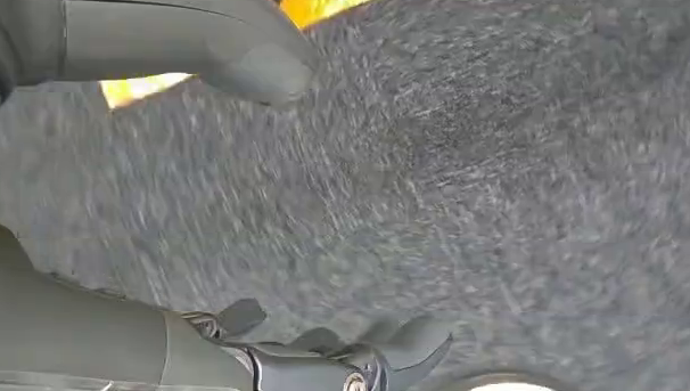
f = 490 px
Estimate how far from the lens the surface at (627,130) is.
700mm

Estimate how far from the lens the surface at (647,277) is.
714mm

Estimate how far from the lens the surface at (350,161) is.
737mm

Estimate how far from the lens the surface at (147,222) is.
754mm

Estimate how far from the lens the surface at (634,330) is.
718mm

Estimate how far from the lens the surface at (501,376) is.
739mm

